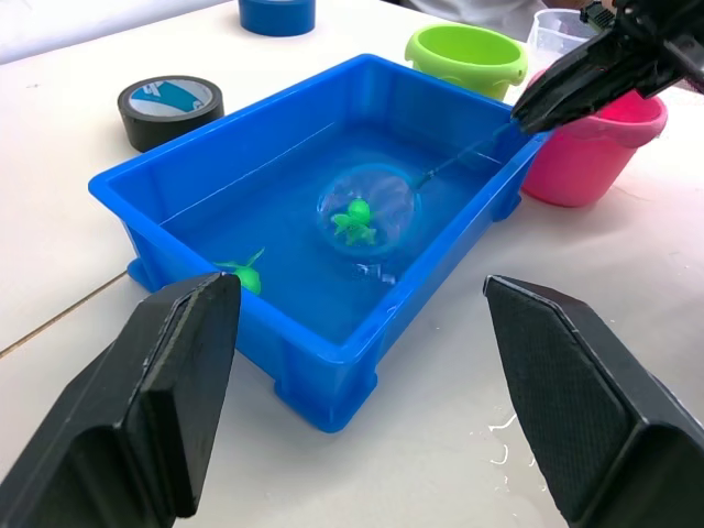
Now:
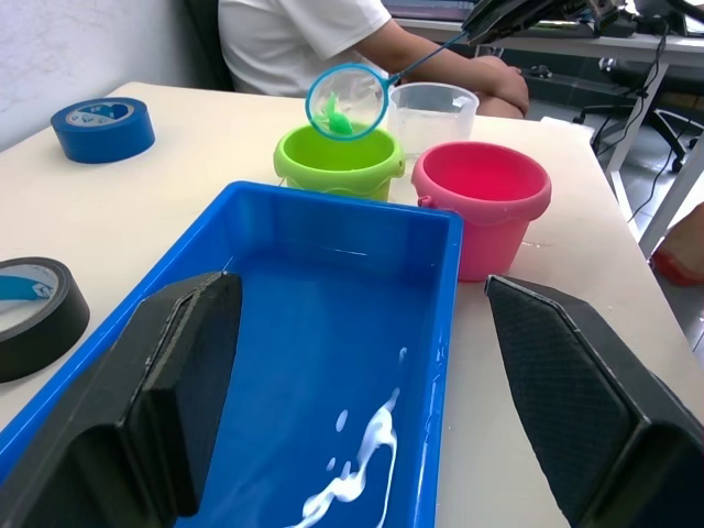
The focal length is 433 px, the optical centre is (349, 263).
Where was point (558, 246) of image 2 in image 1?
[660, 201]
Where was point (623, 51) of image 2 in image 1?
out of view
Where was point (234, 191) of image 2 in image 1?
[363, 61]
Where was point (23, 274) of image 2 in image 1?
[189, 88]
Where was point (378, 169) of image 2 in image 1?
[495, 70]
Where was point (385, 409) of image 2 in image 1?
hidden
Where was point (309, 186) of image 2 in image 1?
[428, 70]
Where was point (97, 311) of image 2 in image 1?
hidden
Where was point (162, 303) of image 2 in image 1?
on the gripper
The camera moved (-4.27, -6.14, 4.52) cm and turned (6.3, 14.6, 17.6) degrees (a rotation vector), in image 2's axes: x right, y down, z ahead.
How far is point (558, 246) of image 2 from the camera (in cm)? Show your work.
Match in image 1: (660, 201)
Lens distortion: too large to triangulate
Depth by eye ≈ 39.9 cm
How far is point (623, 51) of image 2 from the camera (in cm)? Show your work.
Match in image 1: out of view, so can't triangulate
Depth by eye ≈ 103.5 cm
